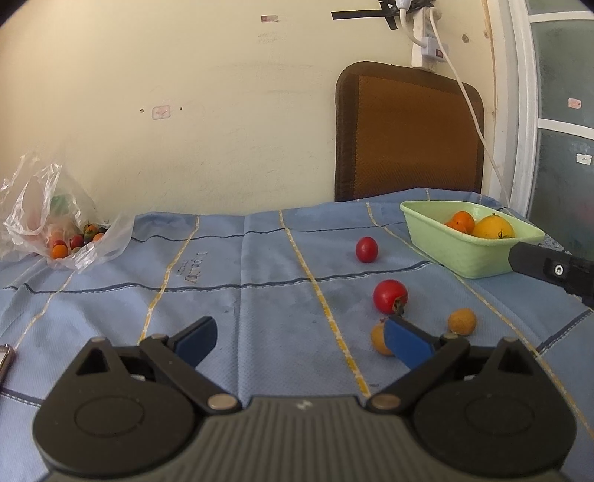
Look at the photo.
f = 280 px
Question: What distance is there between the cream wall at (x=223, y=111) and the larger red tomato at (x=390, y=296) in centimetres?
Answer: ~41.5 centimeters

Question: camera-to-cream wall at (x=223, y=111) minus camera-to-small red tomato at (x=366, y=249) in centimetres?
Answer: ~11.6 centimeters

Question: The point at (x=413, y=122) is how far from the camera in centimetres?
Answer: ~47.1 centimeters

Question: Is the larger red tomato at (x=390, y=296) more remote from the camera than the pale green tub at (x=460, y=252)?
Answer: no

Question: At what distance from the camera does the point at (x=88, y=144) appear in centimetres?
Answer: ~38.5 centimeters

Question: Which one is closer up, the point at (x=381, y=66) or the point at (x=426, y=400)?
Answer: the point at (x=426, y=400)

